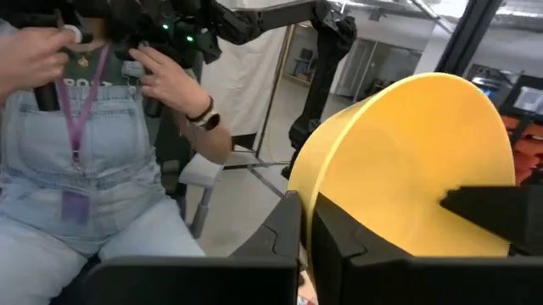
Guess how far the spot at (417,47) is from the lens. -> Depth: 415 cm.
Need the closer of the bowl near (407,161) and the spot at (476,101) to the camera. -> It's the spot at (476,101).
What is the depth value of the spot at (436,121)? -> Around 14 cm.
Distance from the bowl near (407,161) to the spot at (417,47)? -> Straight line: 481 cm.
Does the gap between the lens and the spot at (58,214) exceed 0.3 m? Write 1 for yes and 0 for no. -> 1
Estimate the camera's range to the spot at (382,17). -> The camera is 426 cm from the spot at (382,17).
